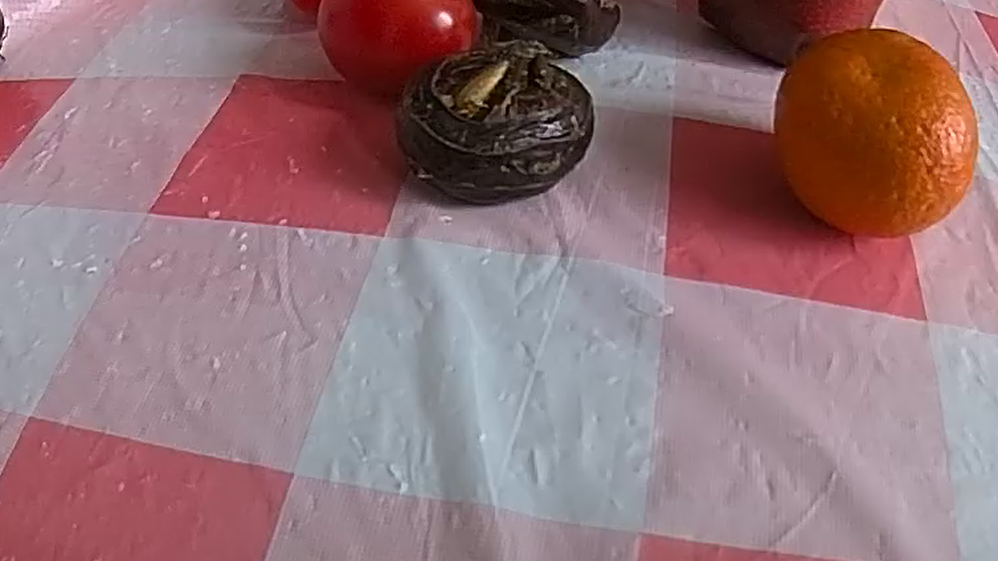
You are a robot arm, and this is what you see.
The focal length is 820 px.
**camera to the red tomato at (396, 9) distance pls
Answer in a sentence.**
The camera is separated from the red tomato at (396, 9) by 17.1 centimetres.

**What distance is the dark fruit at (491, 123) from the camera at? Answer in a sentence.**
The dark fruit at (491, 123) appears at a camera distance of 15.6 centimetres.

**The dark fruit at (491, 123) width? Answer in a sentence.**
Width-wise, the dark fruit at (491, 123) comes in at 4.1 centimetres.

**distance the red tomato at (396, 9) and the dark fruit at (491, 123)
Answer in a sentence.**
The dark fruit at (491, 123) lies at a distance from the red tomato at (396, 9) of about 4.2 centimetres.

